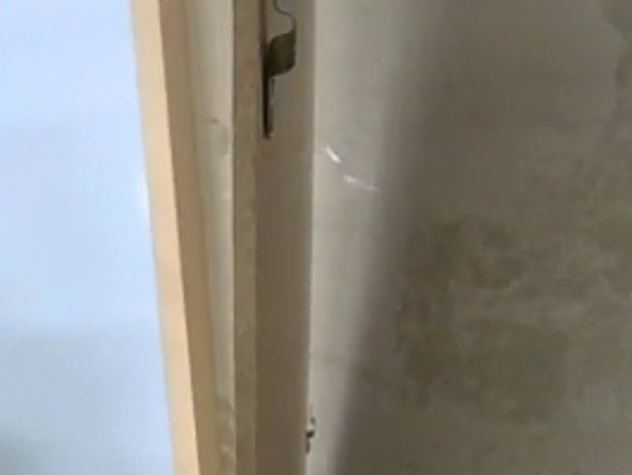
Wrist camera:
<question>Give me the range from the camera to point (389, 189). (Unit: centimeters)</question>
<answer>43.8</answer>
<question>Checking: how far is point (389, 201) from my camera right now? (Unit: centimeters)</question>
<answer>43.8</answer>
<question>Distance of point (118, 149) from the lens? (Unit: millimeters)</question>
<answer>496</answer>
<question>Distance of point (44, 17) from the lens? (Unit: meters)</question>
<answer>0.506</answer>
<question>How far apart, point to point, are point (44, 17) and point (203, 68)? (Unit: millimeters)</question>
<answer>92</answer>
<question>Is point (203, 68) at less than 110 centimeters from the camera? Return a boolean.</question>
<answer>true</answer>
